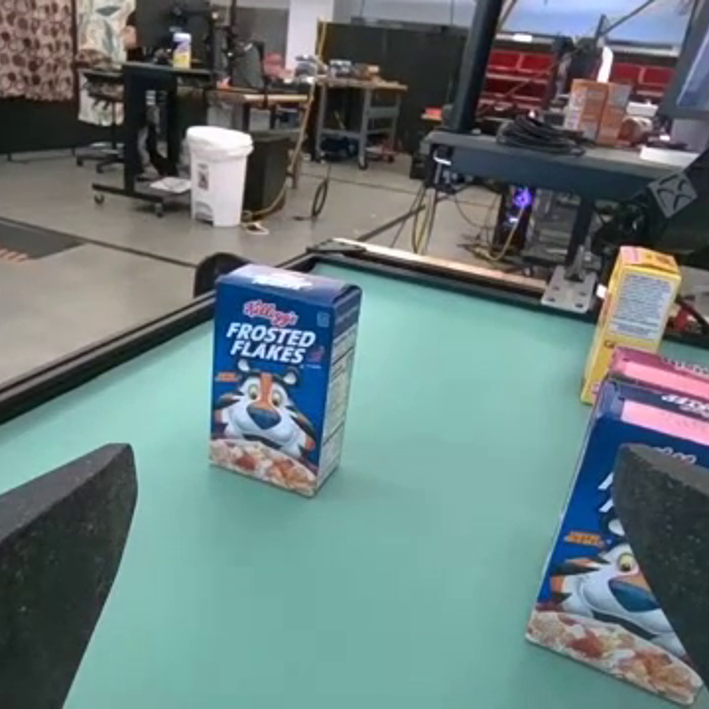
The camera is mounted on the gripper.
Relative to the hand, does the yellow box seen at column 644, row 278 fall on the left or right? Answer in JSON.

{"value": "right"}

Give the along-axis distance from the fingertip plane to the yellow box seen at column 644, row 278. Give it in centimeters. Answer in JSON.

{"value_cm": 37.5}

